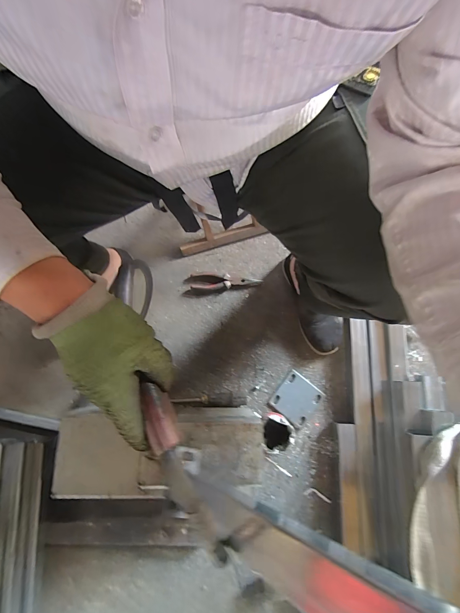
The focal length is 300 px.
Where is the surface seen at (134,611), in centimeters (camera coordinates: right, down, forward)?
(-21.1, 67.2, 65.1)

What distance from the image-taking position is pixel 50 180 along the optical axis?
37.9 centimetres

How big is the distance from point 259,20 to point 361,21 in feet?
0.172

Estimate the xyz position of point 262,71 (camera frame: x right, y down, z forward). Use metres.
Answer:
(0.021, -0.150, 0.189)

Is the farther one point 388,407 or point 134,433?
point 388,407

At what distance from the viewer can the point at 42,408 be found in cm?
74.3

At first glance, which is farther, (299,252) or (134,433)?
(299,252)

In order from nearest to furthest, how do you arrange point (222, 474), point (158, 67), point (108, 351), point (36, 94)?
1. point (158, 67)
2. point (108, 351)
3. point (36, 94)
4. point (222, 474)

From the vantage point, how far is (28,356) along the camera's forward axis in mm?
791

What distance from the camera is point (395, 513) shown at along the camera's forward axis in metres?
0.658

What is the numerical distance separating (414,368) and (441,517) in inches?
12.56

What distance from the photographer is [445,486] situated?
598mm

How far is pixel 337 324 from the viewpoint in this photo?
74.4cm

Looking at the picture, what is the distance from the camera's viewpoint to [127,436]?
0.276m

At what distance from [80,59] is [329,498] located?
86.1cm

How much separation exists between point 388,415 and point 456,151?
26.20 inches

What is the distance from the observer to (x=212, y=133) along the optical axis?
26.9cm

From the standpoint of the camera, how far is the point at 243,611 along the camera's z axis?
2.132ft

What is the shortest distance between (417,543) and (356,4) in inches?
30.95

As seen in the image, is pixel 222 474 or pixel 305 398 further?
pixel 305 398

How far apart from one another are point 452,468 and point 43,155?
2.867ft

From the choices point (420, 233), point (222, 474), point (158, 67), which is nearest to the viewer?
point (158, 67)

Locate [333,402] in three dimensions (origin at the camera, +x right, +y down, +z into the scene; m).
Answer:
(0.265, 0.244, 0.755)
